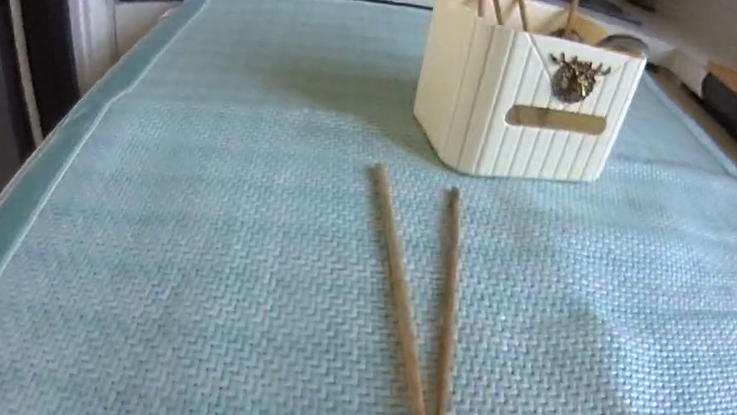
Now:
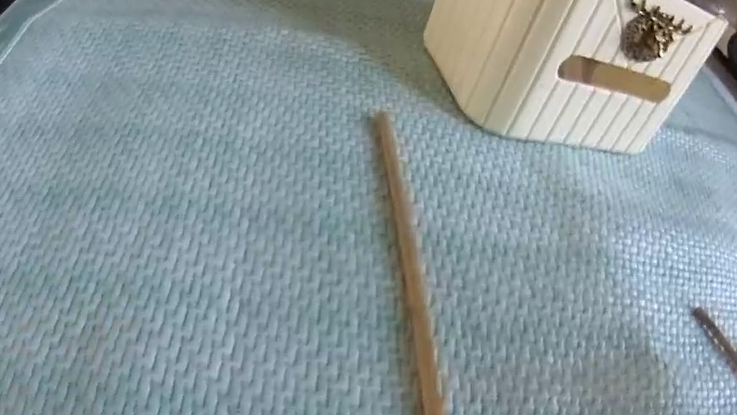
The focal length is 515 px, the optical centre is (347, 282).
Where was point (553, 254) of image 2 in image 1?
[508, 251]
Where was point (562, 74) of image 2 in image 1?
[511, 121]
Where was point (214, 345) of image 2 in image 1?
[258, 304]
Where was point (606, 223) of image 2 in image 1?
[553, 228]
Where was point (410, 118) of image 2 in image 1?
[400, 167]
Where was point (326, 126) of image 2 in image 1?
[336, 175]
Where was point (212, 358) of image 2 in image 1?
[256, 312]
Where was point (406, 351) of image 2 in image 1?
[390, 309]
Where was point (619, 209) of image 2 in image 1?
[568, 220]
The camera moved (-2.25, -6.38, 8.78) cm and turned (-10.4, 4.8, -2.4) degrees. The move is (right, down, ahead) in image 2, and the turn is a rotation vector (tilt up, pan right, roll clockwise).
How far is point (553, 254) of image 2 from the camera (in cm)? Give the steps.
In image 1: (508, 251)
Lens distortion: too large to triangulate
Estimated depth ≈ 24.8 cm
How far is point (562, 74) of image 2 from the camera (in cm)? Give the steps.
In image 1: (511, 121)
Lens distortion: too large to triangulate
Estimated depth ≈ 25.7 cm
